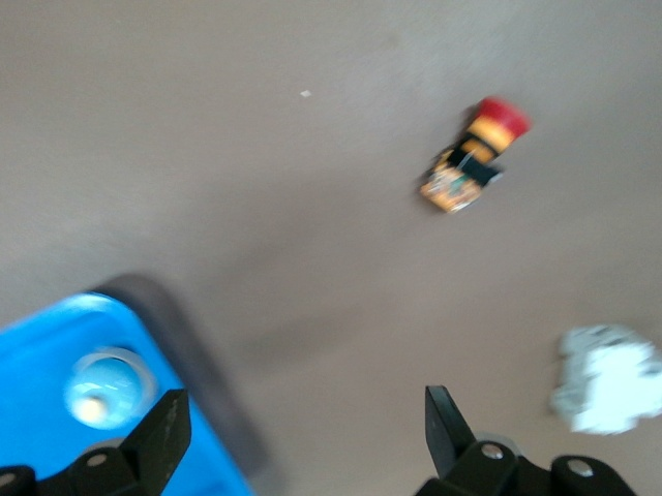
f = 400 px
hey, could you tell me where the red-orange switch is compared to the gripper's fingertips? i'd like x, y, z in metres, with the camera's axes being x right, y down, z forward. (0.106, -0.124, 0.107)
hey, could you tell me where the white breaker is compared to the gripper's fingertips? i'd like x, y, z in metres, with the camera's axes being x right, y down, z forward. (0.226, 0.051, 0.145)
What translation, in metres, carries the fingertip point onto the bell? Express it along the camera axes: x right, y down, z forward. (-0.166, 0.048, 0.143)
